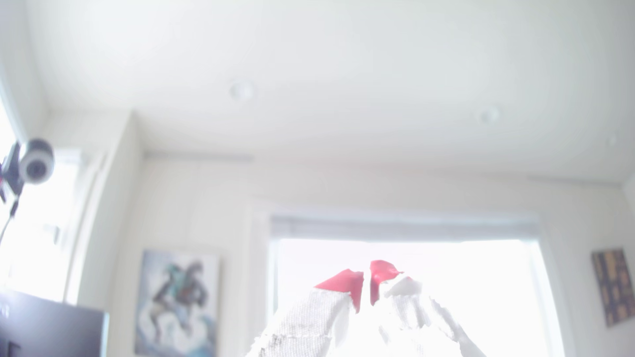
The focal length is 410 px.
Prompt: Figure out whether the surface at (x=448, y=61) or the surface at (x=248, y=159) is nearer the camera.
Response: The surface at (x=448, y=61), I think.

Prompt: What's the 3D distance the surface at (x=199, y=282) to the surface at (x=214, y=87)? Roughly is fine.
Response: The distance is about 84 cm.

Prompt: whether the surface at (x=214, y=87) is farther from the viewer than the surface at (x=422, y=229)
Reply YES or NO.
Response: NO

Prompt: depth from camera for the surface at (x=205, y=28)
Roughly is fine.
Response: 133 cm.

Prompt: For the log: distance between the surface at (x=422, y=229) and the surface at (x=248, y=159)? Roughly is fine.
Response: The distance is about 91 cm.

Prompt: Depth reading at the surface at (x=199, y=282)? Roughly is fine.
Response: Maybe 167 cm.

